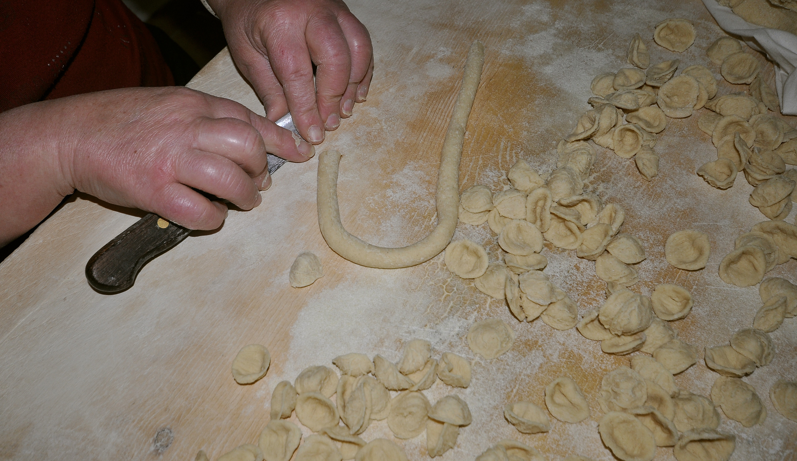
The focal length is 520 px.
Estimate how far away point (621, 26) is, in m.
0.41
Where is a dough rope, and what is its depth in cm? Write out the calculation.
Pixel: (443, 190)
Opposite edges: (349, 260), (483, 44)
Span in pixels = √((483 - 349)² + (260 - 44)²) = 254 px
True span ≈ 15.1 cm
Distance = focal length · true span / span in pixels = 520 · 15.1 / 254 = 30.9 cm
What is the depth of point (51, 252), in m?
0.31
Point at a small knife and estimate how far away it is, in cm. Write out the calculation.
Pixel: (146, 242)
Opposite edges: (89, 283), (296, 130)
Span in pixels = √((296 - 89)² + (283 - 130)²) = 257 px
True span ≈ 14.2 cm
Distance = focal length · true span / span in pixels = 520 · 14.2 / 257 = 28.7 cm
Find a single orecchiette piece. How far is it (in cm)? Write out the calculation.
Pixel: (738, 401)
Opposite edges: (714, 381), (763, 421)
Span in pixels = √((763 - 714)² + (421 - 381)²) = 63 px
True span ≈ 3.2 cm
Distance = focal length · true span / span in pixels = 520 · 3.2 / 63 = 26.4 cm
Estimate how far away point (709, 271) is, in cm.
30.5
